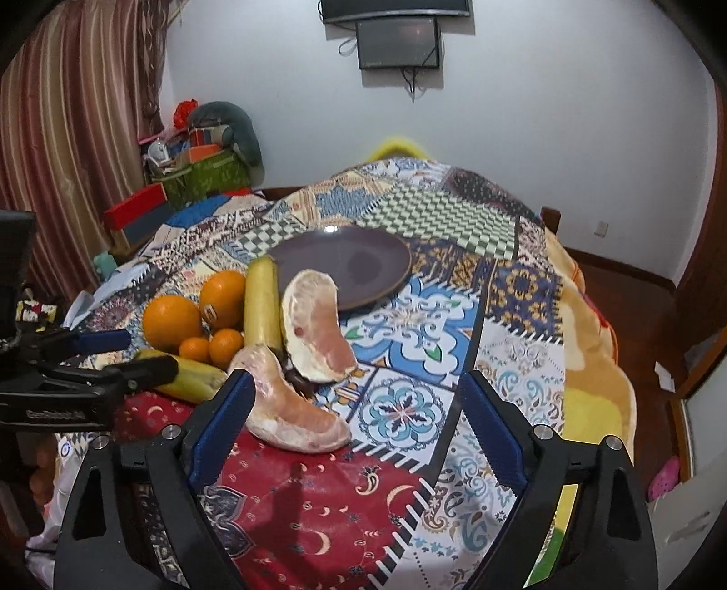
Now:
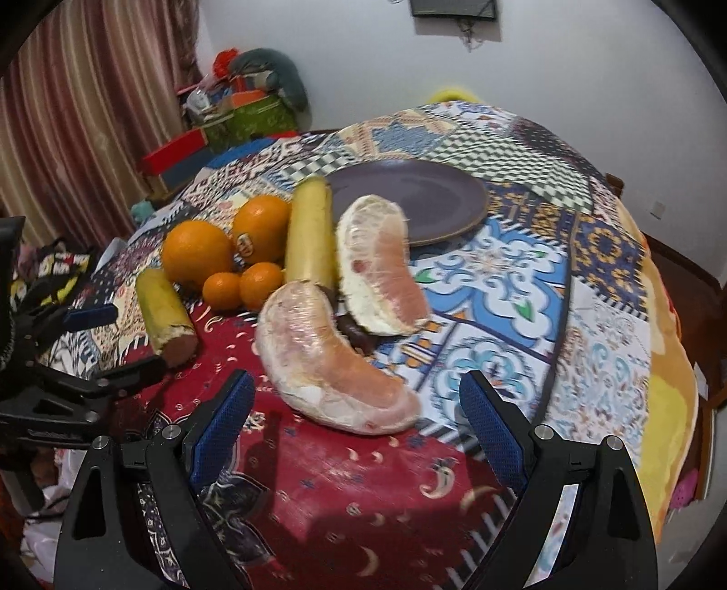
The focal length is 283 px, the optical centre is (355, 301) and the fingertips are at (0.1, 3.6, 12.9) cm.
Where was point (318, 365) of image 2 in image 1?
[273, 406]
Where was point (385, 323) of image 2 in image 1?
[322, 373]
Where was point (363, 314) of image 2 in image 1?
[304, 367]
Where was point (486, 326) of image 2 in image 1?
[401, 369]
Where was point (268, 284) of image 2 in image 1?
[232, 347]
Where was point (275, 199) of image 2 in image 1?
[232, 273]
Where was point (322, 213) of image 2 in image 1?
[271, 288]
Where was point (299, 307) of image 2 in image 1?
[256, 364]
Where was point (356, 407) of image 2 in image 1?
[303, 433]
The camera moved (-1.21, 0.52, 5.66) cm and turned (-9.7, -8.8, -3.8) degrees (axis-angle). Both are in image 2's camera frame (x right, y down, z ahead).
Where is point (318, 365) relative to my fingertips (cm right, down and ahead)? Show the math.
Match in image 1: (273, 406)
Lens distortion: too large to triangulate
Estimated depth ~ 13.4 cm
Right of the camera = (x - centre x) * depth / focal length = (318 - 355) * 13.4 / 283 = -1.8 cm
Down from the camera = (y - centre y) * depth / focal length = (365 - 301) * 13.4 / 283 = 3.0 cm
From the fingertips = (right, down, depth) - fingertips = (-1.8, 3.0, 13.4) - (0.1, 3.6, 12.9) = (-1.9, -0.6, 0.5) cm
If I closed now, would that point be between the fingertips? maybe
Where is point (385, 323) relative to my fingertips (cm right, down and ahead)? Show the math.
Match in image 1: (322, 373)
Lens distortion: too large to triangulate
Estimated depth ~ 15.9 cm
Right of the camera = (x - centre x) * depth / focal length = (385 - 355) * 15.9 / 283 = 1.7 cm
Down from the camera = (y - centre y) * depth / focal length = (323 - 301) * 15.9 / 283 = 1.2 cm
From the fingertips = (right, down, depth) - fingertips = (1.7, 1.2, 15.9) - (0.1, 3.6, 12.9) = (1.6, -2.4, 3.0) cm
If I closed now, would that point be between the fingertips? no
